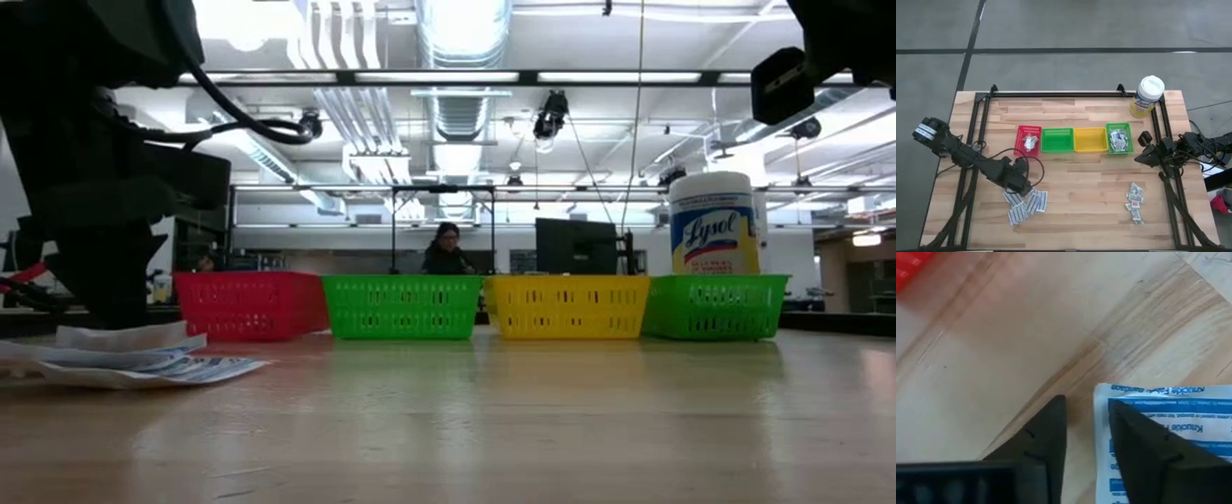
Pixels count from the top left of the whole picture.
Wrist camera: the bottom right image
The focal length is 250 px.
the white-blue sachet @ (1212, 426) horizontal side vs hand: right
